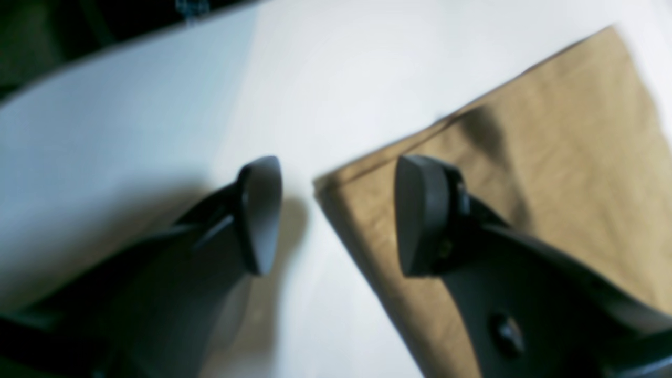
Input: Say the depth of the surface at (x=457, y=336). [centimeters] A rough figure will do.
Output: 16 cm.
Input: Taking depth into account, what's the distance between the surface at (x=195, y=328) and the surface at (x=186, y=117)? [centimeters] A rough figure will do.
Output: 12 cm.
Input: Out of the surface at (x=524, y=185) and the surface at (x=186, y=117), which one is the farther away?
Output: The surface at (x=524, y=185).
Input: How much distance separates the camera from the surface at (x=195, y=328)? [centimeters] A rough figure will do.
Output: 7 cm.
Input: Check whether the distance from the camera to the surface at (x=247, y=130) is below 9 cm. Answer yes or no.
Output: No.
